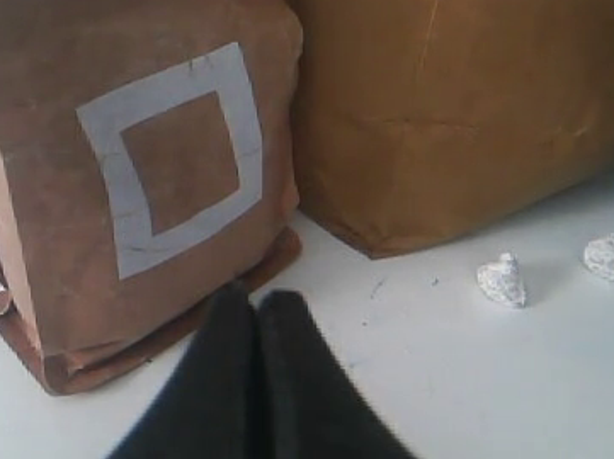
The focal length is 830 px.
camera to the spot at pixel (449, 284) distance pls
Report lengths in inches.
About 13.6 in

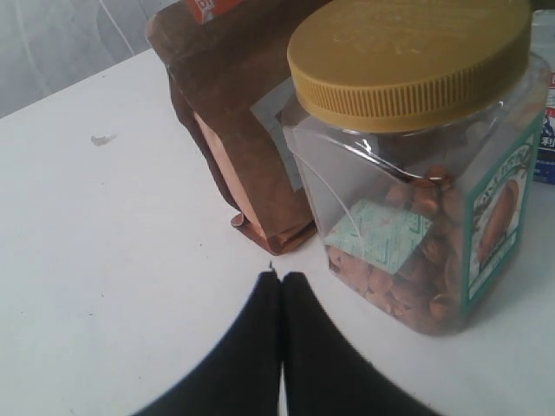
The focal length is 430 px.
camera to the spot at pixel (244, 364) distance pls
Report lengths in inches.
About 2.9 in

